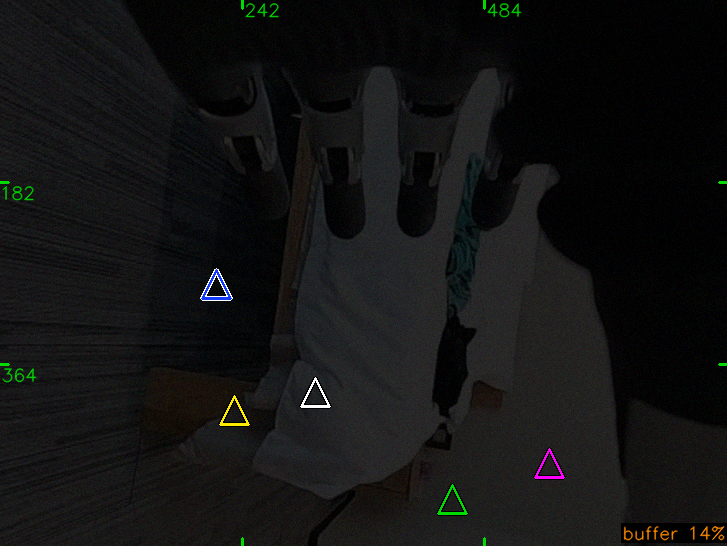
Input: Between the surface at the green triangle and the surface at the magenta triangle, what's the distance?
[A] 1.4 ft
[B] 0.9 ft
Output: [A] 1.4 ft
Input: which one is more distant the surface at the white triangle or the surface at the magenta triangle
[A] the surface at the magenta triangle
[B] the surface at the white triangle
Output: [A] the surface at the magenta triangle
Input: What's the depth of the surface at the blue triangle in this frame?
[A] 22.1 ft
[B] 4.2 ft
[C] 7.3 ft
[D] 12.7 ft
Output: [B] 4.2 ft
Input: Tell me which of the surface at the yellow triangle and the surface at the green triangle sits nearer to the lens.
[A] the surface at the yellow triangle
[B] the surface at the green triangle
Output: [A] the surface at the yellow triangle
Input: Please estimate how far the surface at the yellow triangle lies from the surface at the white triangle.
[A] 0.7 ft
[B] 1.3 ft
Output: [A] 0.7 ft
